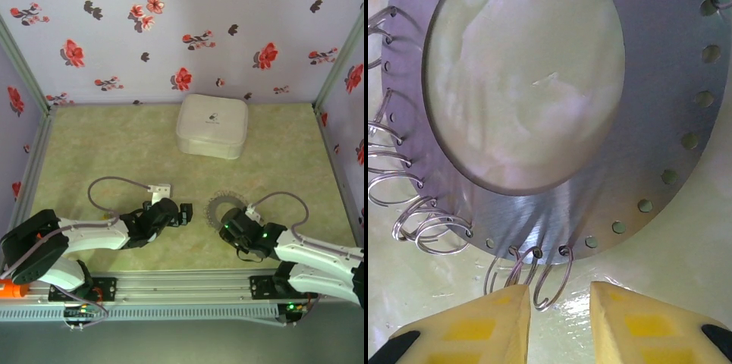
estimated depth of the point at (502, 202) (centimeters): 11.9
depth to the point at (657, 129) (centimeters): 8.7
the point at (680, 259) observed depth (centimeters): 9.1
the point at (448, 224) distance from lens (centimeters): 13.5
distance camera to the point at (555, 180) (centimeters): 10.8
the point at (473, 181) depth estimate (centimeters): 12.6
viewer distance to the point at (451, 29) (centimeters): 11.8
